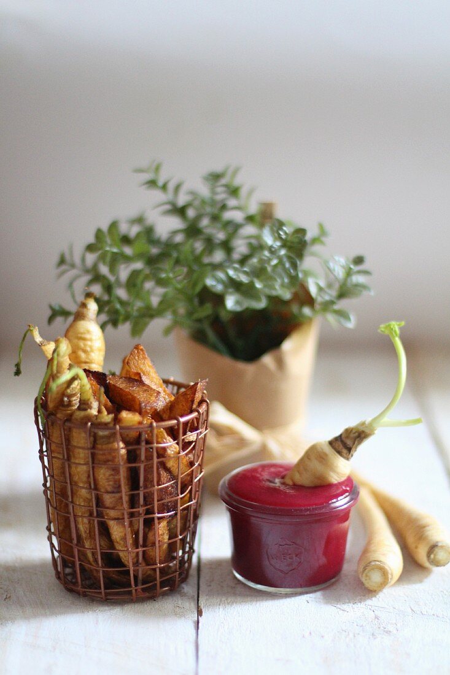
What depth would a depth sensor at the camera report for the roasted vegetable fry seen at (59, 469)? Roughly is fine.
65 cm
Distance, the copper wire basket seen at (123, 503) to the green sprout on root seen at (401, 382)? Roughly is fine.
18 cm
In this picture, how far from the camera is the green sprout on root seen at (401, 382)? Roughly is fine.
67 cm
Which one is more in the foreground, the surface at (18, 497) or the small glass jar?
the small glass jar
